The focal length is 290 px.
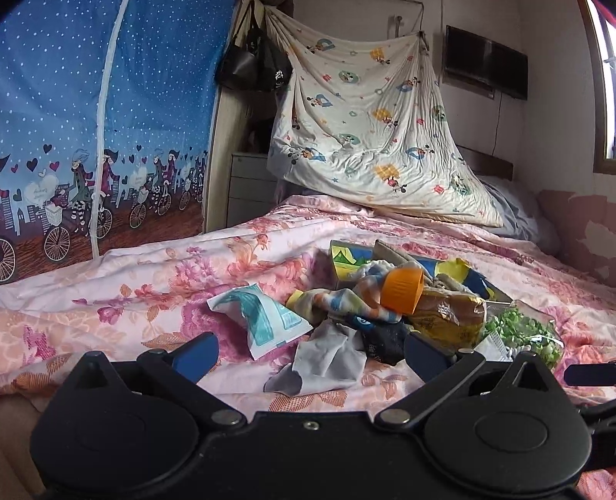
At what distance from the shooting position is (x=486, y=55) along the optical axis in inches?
60.63

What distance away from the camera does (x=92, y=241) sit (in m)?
0.714

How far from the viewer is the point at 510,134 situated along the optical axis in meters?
1.744

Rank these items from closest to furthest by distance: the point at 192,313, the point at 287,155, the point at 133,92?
the point at 192,313, the point at 133,92, the point at 287,155

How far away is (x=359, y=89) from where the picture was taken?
5.515 feet

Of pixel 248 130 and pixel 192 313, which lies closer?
pixel 192 313

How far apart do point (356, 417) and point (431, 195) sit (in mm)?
1420

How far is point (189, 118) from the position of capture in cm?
110.0

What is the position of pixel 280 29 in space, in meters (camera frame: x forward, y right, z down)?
(1.464, -0.209, -1.605)

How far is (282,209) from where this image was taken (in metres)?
1.225

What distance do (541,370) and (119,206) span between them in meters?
1.060

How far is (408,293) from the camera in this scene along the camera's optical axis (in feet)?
1.083

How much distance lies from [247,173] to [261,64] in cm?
69.8

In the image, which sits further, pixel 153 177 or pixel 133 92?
pixel 153 177

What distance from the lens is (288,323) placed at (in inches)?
12.66

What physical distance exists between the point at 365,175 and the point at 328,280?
3.145 feet

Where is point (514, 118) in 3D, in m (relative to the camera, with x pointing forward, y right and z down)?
(1.696, 1.661, -1.199)

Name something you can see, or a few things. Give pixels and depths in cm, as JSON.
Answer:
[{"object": "pink floral bed", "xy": [162, 285], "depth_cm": 33.5}, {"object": "blue printed curtain", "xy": [96, 115], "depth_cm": 57.4}, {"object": "grey pillow", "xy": [516, 215], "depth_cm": 127.9}, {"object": "striped cloth", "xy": [339, 300], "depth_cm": 35.4}, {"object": "bread bag", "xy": [447, 315], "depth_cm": 35.1}, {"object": "cartoon-print sheet", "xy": [370, 142], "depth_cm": 154.9}]
